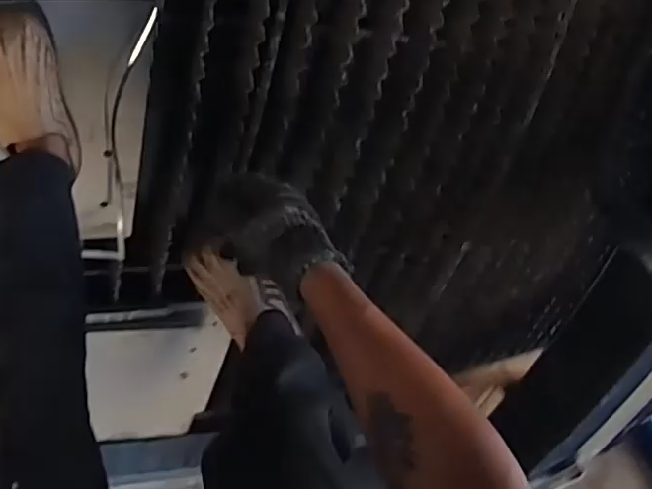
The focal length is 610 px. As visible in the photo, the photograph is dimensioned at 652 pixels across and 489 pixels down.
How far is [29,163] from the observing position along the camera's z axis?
0.67 m

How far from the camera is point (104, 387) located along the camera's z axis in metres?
1.26

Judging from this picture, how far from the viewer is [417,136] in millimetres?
1146

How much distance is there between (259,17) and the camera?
0.84 m

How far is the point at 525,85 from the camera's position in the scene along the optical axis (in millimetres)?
1220

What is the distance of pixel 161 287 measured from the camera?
1119mm

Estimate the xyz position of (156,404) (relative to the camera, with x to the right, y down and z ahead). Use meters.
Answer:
(-0.367, 0.367, 1.315)

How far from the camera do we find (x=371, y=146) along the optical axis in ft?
3.61

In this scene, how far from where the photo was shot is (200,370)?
4.149 ft

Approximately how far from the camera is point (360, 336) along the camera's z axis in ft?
1.48
